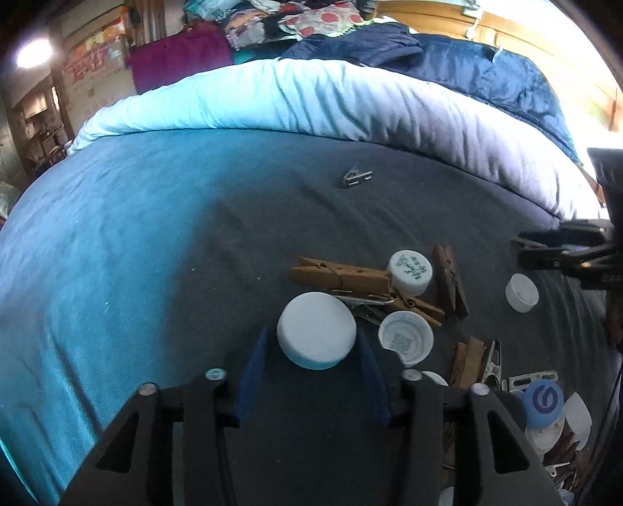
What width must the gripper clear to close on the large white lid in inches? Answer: 1.5 inches
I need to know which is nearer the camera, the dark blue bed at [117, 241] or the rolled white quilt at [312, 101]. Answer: the dark blue bed
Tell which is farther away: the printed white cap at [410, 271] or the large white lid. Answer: the printed white cap
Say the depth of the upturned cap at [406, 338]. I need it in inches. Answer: 4.5 inches
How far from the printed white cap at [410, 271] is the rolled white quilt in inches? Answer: 10.4 inches
